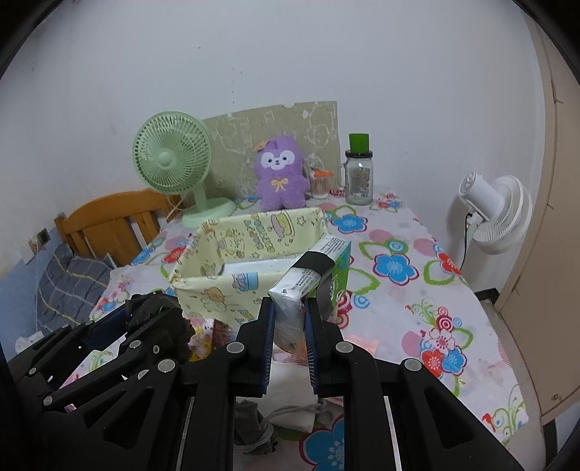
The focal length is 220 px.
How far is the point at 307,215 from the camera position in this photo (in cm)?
34.8

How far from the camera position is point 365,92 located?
511 mm

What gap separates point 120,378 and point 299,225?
0.319 metres

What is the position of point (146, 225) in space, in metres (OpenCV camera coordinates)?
(-0.563, -0.090, 0.756)

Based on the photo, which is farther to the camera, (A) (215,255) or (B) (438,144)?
(B) (438,144)

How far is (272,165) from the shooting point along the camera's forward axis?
562mm

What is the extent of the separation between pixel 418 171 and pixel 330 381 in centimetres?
76.6

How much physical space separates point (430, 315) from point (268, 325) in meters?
0.265

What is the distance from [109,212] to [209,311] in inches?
33.50

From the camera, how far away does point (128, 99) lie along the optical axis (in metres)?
0.502

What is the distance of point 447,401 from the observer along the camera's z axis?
1.67 inches

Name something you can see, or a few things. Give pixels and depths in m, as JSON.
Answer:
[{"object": "soft tissue pack", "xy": [312, 279], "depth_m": 0.116}]

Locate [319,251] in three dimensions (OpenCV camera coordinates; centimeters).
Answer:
(1.9, 0.2, 13.7)

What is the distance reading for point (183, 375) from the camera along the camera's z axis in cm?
6.4

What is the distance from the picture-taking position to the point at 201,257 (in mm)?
318

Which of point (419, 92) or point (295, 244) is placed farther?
point (419, 92)

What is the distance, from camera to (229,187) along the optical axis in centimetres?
70.3

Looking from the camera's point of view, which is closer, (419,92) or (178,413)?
(178,413)
